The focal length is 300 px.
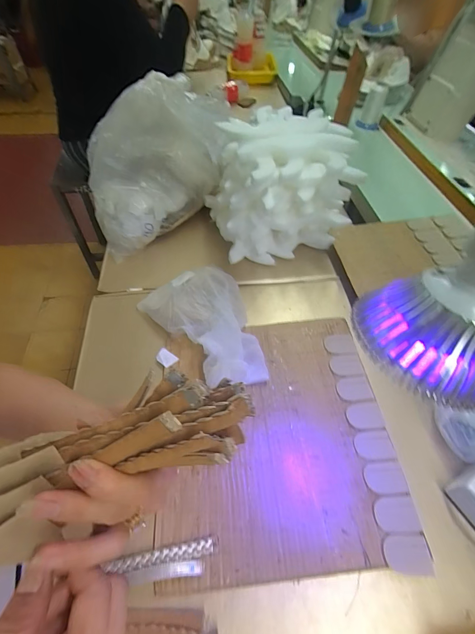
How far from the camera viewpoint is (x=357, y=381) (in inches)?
16.46

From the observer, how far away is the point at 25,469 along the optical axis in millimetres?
164

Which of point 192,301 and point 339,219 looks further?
point 339,219

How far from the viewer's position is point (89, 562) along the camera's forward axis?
0.161 m

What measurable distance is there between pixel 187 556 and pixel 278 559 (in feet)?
0.303

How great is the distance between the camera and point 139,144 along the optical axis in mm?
513

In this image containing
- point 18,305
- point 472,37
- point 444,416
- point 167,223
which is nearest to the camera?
point 444,416

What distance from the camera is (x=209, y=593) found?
0.291m

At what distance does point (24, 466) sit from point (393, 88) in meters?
1.263

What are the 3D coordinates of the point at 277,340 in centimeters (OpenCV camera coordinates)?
(6.2, 3.6, 45.5)

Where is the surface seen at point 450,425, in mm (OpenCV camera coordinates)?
(261, 133, 364)

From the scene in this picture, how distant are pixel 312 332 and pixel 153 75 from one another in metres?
0.468

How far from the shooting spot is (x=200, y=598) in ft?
0.946

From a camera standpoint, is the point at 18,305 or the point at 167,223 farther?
the point at 18,305

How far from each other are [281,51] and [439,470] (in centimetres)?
163.8

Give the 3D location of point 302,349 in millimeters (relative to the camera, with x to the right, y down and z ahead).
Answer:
(98, 50, 449)

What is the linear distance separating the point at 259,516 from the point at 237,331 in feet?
0.719

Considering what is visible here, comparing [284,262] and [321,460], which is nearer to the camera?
[321,460]

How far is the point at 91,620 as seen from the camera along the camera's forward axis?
14.7 centimetres

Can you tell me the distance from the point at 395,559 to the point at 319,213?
18.50 inches

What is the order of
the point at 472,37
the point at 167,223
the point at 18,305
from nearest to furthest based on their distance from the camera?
the point at 167,223 < the point at 472,37 < the point at 18,305

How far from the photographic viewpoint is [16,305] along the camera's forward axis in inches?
52.63

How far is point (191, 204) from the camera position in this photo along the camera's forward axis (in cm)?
59.5
